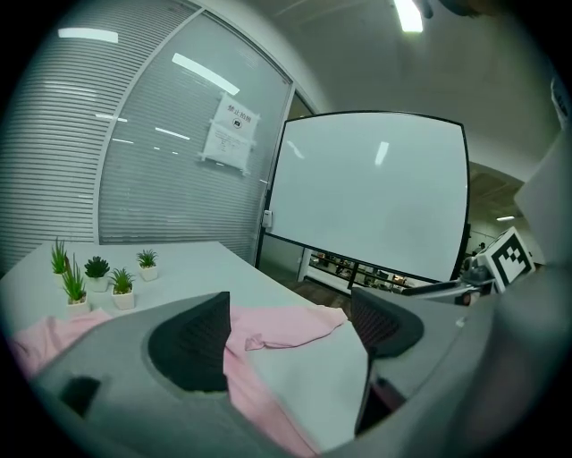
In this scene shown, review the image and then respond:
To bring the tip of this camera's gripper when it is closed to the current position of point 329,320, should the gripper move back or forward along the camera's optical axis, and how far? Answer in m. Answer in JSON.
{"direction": "forward", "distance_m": 0.197}

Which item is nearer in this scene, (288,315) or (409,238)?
(288,315)

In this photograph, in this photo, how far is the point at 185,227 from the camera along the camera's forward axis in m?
0.681

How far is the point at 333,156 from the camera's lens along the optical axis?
2.354 feet

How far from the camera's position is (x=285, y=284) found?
1810 mm

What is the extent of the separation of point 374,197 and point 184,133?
1.074m

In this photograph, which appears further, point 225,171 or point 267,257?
point 267,257

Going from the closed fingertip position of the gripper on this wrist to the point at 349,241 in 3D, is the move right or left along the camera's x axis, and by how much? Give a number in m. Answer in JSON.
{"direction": "right", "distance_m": 0.304}

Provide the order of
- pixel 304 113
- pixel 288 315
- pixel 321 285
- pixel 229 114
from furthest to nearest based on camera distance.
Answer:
pixel 321 285
pixel 304 113
pixel 229 114
pixel 288 315

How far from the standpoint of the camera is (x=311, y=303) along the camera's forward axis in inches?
15.16

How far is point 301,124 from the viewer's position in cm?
82.4

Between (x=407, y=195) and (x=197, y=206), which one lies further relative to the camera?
(x=197, y=206)

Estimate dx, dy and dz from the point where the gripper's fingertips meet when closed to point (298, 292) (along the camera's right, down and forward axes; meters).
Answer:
(0.106, 0.817, 1.540)

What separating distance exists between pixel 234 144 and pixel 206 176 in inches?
11.31

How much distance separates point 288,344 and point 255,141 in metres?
1.148

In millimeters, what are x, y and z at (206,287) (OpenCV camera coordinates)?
(-252, 186, 350)

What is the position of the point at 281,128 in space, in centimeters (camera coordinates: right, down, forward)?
(-8.2, -88.0, 105.5)

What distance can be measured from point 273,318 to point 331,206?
0.616 metres

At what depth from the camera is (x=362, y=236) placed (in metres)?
0.645

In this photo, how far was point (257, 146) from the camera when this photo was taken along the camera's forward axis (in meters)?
0.945

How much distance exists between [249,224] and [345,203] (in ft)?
2.434

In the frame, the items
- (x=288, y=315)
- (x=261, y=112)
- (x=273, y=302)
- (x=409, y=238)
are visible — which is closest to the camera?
(x=288, y=315)

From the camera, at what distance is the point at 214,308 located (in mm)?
62

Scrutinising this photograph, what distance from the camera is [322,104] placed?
146.3cm

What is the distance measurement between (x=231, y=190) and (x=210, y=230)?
0.306 metres

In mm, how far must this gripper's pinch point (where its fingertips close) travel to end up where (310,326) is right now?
268

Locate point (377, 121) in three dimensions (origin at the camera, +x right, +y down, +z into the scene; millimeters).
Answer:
(499, -602, 573)
